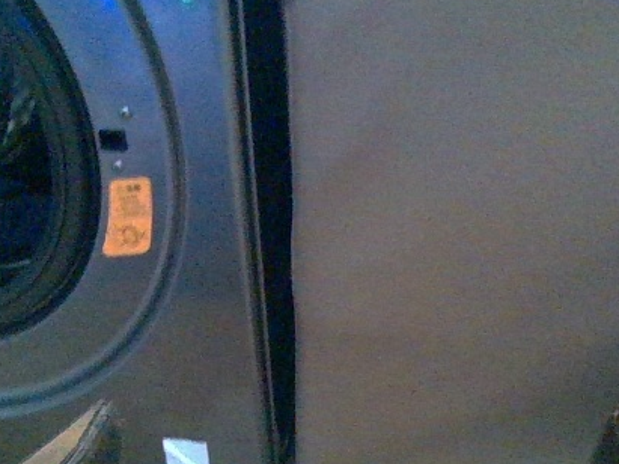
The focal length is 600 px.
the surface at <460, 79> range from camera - 13 in
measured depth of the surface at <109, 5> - 12 in
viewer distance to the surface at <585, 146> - 13 in
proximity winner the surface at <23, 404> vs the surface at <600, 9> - The surface at <600, 9>
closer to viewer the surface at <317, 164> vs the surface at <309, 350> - The surface at <317, 164>
